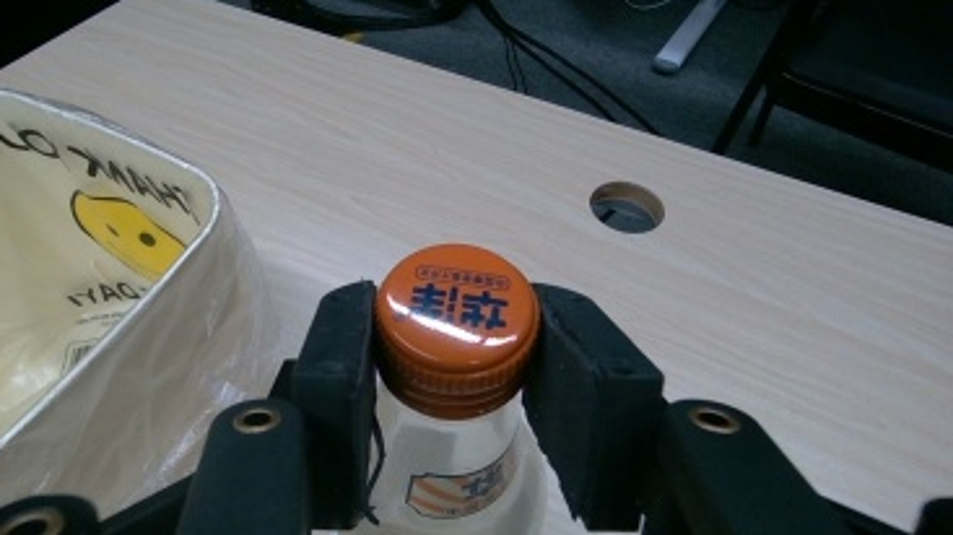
Question: Verify: width of the orange cap > 50 millimetres? Answer yes or no.
Answer: no

